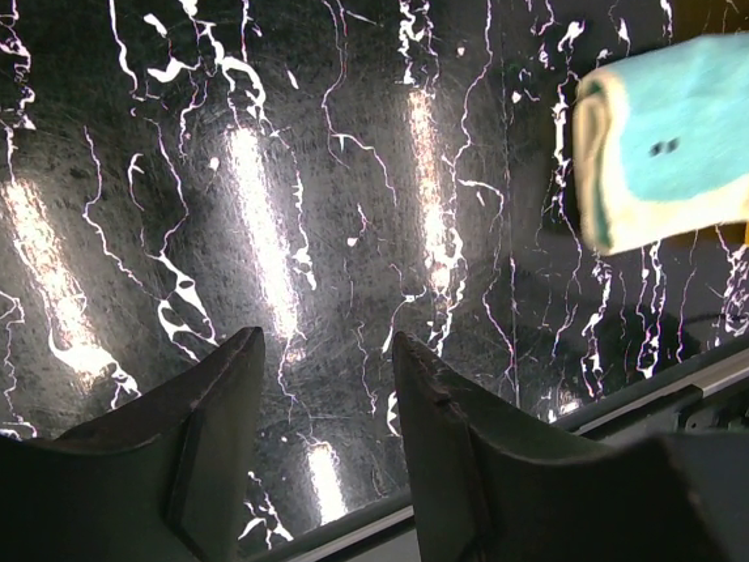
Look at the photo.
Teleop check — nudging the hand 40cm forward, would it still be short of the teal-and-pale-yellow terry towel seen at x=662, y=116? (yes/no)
No.
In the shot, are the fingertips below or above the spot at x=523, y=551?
Above.
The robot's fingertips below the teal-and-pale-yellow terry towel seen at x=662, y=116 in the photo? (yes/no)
Yes.
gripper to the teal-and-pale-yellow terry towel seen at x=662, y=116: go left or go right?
right
